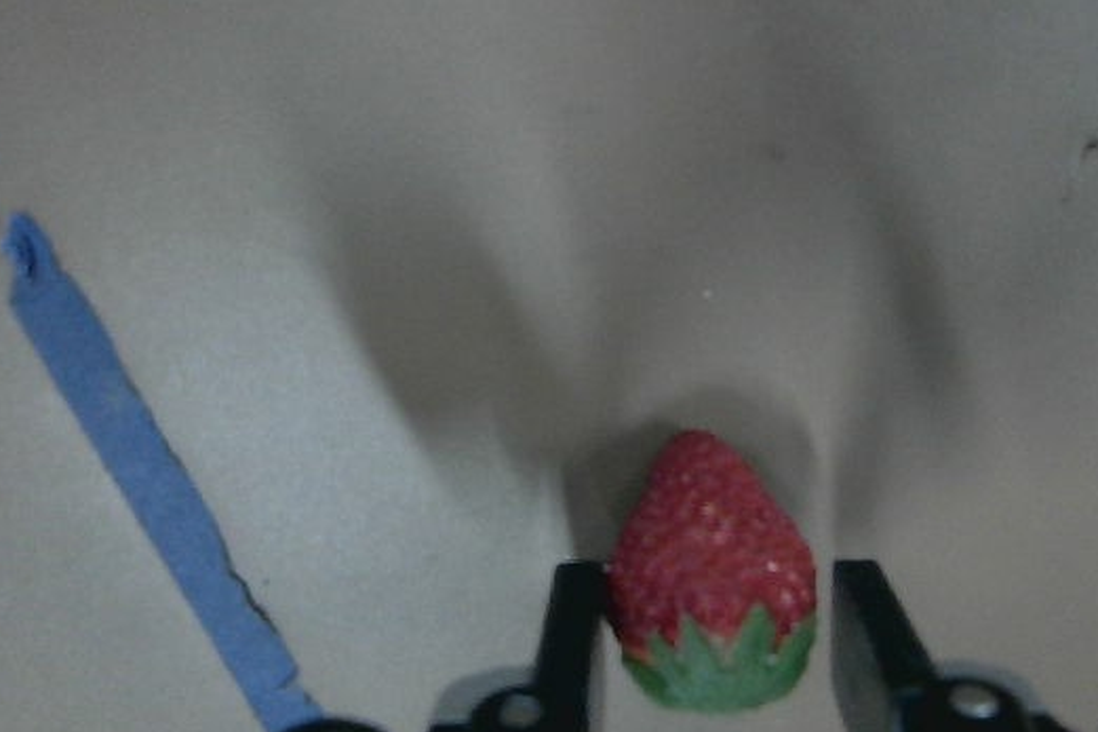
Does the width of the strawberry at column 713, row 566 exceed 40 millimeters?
No.
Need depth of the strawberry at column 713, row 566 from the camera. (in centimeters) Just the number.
13.6
